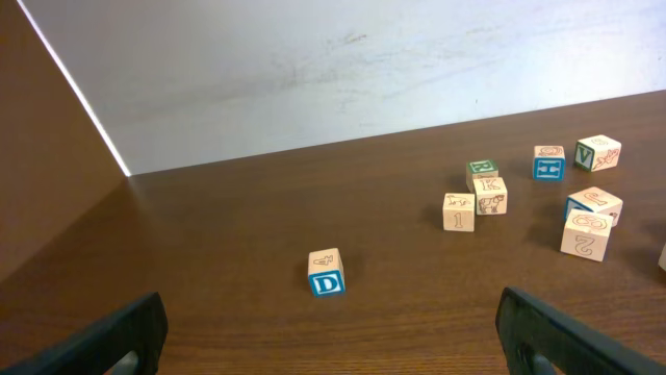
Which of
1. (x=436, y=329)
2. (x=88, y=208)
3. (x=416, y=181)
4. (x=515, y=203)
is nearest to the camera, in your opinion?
(x=436, y=329)

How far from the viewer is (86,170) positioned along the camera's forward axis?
62.3 cm

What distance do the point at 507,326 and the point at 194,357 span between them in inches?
11.26

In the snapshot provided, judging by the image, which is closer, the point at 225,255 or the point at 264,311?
the point at 264,311

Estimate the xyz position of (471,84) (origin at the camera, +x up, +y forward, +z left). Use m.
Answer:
(0.171, 0.559, -0.228)

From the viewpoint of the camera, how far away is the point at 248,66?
1.889 ft

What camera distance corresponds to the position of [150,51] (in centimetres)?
57.9

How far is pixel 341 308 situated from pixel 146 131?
0.56m

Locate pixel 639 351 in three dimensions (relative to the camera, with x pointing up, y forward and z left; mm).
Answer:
(-108, 222, -202)

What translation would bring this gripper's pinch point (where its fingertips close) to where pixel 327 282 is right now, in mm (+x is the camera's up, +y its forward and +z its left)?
(-53, 217, 6)

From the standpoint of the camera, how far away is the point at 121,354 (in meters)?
0.08

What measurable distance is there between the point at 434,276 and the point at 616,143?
0.27 metres

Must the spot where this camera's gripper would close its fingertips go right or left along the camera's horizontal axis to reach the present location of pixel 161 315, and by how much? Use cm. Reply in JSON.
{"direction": "left", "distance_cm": 4.8}

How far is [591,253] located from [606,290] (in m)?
0.03

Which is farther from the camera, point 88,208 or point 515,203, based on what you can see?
point 88,208

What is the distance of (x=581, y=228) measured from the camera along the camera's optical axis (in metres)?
0.28

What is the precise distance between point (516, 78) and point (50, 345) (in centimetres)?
71.0

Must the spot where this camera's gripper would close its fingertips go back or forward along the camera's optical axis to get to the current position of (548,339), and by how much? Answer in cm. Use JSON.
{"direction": "back", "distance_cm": 2.2}

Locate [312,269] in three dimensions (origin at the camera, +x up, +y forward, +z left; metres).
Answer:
(-0.074, 0.311, 0.020)

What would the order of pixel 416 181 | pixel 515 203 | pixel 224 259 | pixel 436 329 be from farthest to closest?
pixel 416 181 > pixel 224 259 > pixel 515 203 > pixel 436 329

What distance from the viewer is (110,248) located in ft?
1.58

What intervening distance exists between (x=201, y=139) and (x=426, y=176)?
1.437ft

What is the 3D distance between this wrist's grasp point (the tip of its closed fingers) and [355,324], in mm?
209

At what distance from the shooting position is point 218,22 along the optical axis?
54.5cm

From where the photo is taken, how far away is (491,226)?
0.35 m

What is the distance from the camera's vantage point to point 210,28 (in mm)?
551

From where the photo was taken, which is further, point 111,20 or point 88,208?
point 88,208
